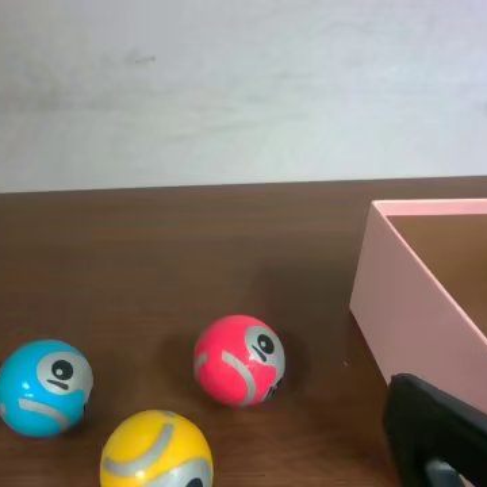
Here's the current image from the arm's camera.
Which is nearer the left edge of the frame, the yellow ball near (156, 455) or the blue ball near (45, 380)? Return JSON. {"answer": "the blue ball"}
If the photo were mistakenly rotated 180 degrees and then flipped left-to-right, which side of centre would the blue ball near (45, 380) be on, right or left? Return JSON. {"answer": "left"}
